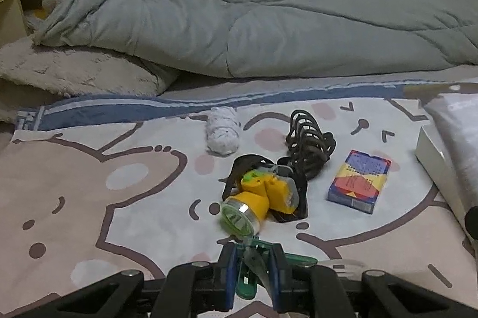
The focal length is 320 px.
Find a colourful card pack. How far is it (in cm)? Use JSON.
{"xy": [362, 175], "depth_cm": 39.1}
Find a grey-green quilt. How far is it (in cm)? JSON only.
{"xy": [190, 10], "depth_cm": 61.3}
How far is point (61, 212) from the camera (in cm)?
38.0
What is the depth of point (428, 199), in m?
0.370
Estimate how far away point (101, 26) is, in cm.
51.7
